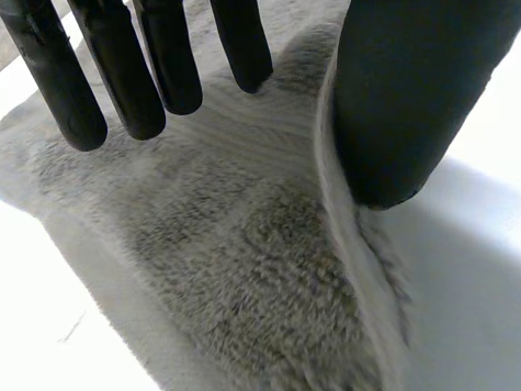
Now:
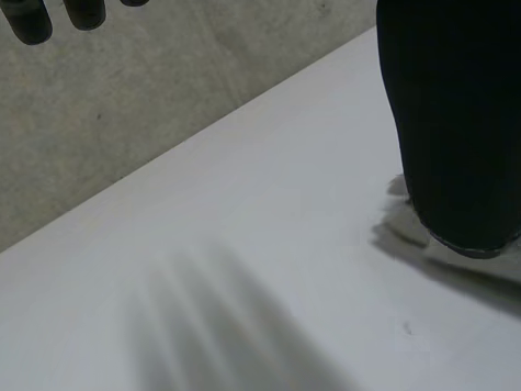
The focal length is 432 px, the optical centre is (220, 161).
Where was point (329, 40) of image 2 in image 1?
out of view
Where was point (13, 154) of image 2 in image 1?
out of view
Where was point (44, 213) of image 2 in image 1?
out of view
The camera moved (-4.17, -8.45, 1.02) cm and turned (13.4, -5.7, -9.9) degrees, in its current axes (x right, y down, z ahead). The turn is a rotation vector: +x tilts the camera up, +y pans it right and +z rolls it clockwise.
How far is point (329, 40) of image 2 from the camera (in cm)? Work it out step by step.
Match in image 1: out of view, so can't triangulate
Depth by eye ≈ 76.0 cm
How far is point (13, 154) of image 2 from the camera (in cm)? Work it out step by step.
Match in image 1: out of view, so can't triangulate
Depth by eye ≈ 61.8 cm
